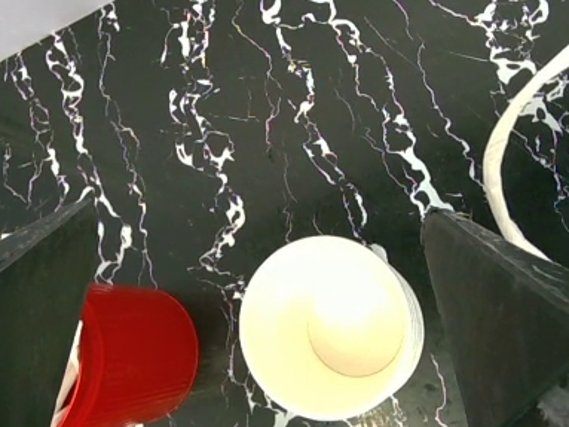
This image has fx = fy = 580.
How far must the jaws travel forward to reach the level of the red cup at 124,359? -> 2.1 in
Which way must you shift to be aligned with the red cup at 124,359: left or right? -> Left
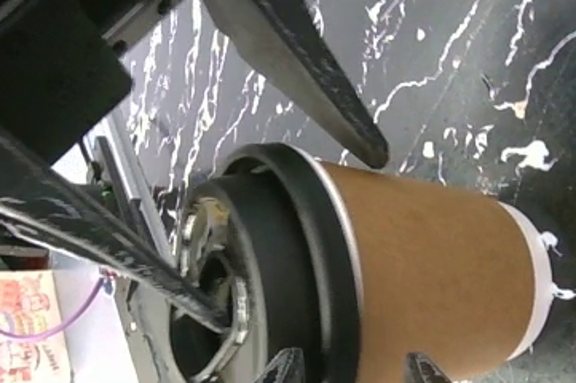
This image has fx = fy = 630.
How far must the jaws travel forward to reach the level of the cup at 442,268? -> 1.3 in
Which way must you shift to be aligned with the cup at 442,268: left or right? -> Right
